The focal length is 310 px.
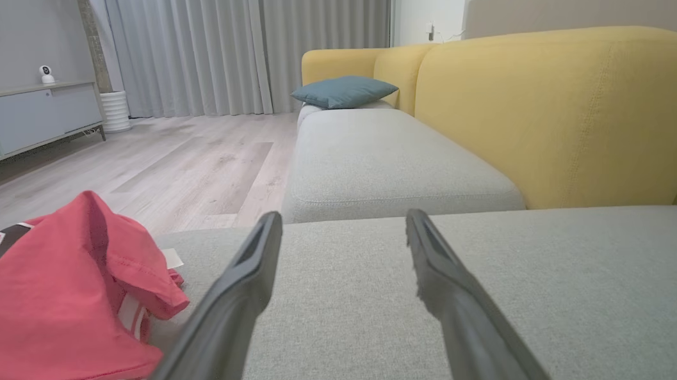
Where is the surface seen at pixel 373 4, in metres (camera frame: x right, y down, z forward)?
(0.384, -2.021, 3.387)

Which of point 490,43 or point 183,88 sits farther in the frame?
point 183,88

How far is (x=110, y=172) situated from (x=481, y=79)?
6.804ft

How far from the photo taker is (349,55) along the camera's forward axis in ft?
9.034

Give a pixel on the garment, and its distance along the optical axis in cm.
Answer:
(41, 307), 21.7 cm

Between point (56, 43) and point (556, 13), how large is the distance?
11.552 ft

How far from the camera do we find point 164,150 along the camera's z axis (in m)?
2.313

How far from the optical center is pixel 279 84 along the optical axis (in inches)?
143.53

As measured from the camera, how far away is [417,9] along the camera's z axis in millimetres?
2493

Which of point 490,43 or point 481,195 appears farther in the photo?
point 490,43

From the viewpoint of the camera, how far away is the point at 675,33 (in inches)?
22.37

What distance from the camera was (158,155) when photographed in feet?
7.175

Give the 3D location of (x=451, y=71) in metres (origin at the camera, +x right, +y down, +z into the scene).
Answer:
(0.432, -0.453, 1.190)

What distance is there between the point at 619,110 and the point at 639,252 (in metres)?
0.334

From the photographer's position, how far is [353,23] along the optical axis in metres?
3.448

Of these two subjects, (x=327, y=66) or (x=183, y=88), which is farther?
(x=183, y=88)

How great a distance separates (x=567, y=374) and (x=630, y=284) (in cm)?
16.8

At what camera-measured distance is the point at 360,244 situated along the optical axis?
42.9 cm
